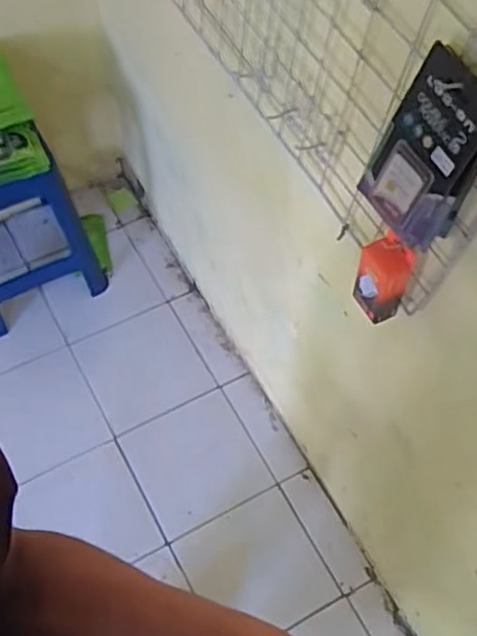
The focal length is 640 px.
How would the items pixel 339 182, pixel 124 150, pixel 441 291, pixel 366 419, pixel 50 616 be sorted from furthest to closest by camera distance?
pixel 124 150, pixel 366 419, pixel 339 182, pixel 441 291, pixel 50 616

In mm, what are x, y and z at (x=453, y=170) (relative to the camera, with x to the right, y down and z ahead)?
(206, -140, 628)

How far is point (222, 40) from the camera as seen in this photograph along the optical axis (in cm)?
100.7

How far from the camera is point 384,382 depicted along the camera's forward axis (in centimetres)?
102.7

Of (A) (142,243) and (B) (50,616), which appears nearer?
(B) (50,616)

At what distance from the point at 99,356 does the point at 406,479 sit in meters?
0.910

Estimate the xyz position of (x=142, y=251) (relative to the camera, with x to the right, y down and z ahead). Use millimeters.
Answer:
(-272, -184, 1842)

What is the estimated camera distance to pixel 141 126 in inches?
64.11

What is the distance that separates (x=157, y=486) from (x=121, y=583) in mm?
1170

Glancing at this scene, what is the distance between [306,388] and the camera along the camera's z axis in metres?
1.415

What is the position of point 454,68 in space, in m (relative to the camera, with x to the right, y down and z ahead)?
(0.191, -0.219, 0.587)

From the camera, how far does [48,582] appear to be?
0.390 meters

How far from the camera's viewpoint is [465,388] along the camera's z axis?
2.726ft

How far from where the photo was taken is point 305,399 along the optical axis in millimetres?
1429

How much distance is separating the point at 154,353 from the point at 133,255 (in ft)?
1.066

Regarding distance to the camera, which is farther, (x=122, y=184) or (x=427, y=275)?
(x=122, y=184)

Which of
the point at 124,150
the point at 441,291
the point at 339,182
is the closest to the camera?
the point at 441,291

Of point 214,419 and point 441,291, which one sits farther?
point 214,419

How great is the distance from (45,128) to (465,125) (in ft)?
4.623

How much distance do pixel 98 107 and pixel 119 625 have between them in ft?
4.898

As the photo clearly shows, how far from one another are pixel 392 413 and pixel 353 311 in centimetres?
18.1

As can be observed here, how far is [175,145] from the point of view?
1565 millimetres

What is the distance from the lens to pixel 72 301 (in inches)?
68.93
